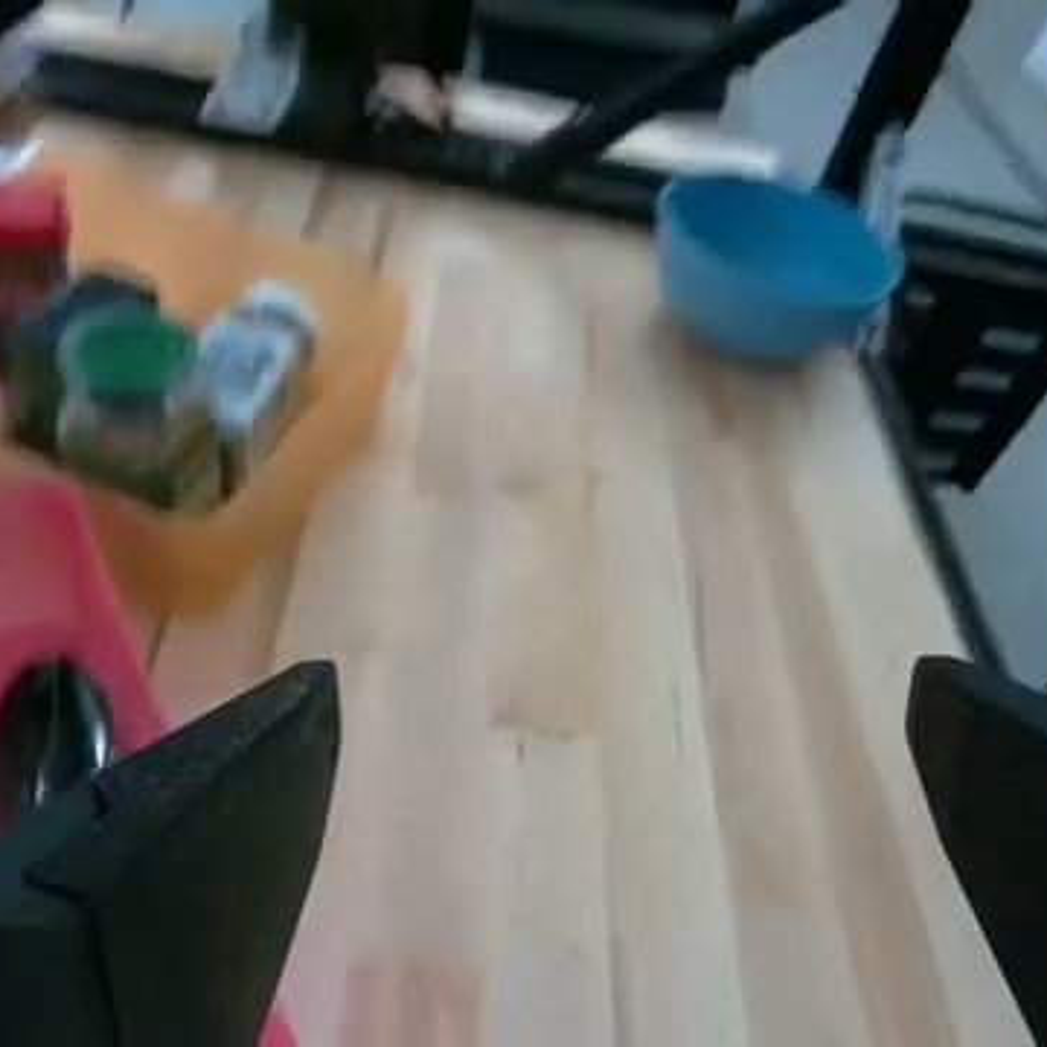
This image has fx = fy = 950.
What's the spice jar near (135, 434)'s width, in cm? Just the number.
4.5
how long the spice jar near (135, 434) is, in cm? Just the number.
6.4
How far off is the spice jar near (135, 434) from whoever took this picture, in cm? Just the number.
32.5
